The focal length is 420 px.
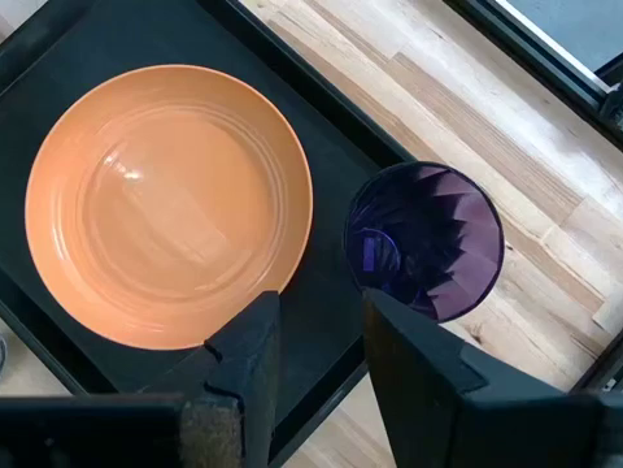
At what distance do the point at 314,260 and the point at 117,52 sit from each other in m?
0.284

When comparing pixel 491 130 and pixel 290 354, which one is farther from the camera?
pixel 491 130

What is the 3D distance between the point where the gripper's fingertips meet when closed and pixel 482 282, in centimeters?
16.1

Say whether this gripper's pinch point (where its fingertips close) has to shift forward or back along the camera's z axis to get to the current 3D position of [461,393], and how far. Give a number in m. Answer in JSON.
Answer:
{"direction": "back", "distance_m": 0.049}

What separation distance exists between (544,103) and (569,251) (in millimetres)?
146

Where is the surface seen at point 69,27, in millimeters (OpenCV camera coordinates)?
(-244, -207, 405)

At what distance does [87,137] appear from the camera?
376mm

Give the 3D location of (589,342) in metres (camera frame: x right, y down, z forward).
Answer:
(0.253, 0.099, 0.396)

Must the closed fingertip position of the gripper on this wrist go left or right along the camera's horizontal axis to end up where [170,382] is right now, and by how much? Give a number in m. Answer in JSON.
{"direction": "left", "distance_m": 0.024}

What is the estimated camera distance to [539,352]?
1.288 feet

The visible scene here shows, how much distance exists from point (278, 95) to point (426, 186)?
20.1 cm

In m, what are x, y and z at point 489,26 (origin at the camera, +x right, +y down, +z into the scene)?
(0.174, -0.203, 0.421)

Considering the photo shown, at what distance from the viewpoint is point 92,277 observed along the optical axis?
365mm

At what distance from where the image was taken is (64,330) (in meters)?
0.369

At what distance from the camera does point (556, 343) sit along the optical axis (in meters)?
0.394

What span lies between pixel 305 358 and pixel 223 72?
28.4cm

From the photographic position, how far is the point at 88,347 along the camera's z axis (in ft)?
1.210

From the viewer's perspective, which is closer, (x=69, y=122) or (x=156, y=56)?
(x=69, y=122)

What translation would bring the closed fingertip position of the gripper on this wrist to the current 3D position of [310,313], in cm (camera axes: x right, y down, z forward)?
(-0.5, 5.4, 27.5)

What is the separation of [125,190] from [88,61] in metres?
0.139

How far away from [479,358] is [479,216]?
0.194 meters

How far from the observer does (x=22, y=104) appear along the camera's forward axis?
393 millimetres

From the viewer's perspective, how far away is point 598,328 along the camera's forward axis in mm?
398

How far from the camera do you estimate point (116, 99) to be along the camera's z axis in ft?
1.237

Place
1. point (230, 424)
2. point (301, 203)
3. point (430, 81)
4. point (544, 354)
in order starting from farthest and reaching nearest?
point (430, 81)
point (544, 354)
point (301, 203)
point (230, 424)

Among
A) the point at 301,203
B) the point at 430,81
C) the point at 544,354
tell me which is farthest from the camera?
the point at 430,81
